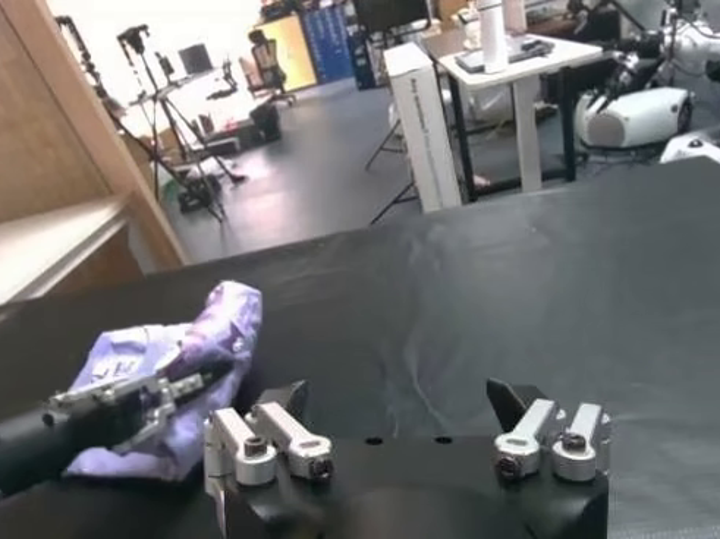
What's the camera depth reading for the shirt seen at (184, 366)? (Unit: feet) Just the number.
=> 1.2
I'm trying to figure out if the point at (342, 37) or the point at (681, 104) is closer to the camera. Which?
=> point at (681, 104)
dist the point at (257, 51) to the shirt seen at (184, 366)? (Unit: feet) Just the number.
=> 21.2
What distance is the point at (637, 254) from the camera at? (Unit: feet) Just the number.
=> 1.6
